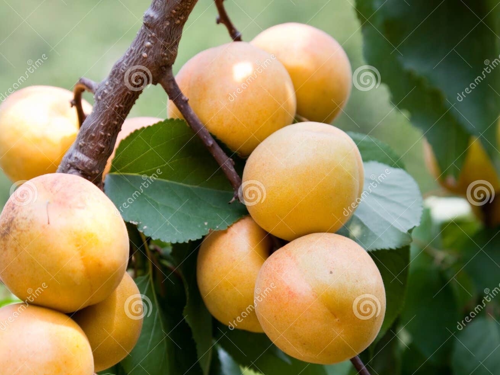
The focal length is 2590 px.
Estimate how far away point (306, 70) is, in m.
0.967
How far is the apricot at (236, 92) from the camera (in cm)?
93.5
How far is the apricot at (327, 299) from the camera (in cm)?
89.2
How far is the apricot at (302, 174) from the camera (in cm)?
90.5
